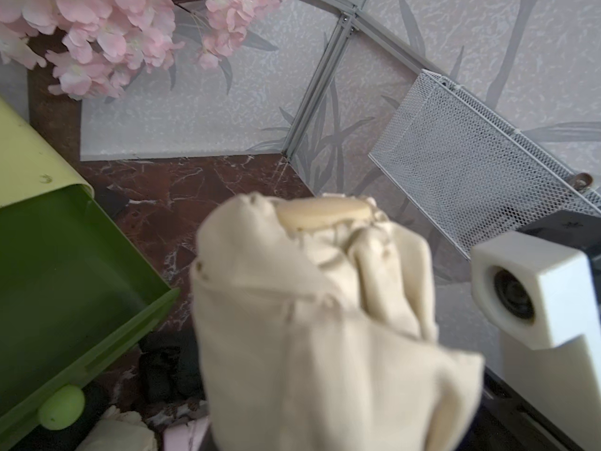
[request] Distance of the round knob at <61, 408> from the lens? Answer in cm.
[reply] Roughly 20.9 cm from the viewpoint.
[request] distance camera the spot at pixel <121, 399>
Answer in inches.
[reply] That's 14.9 in.
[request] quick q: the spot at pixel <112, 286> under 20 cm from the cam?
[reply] No.
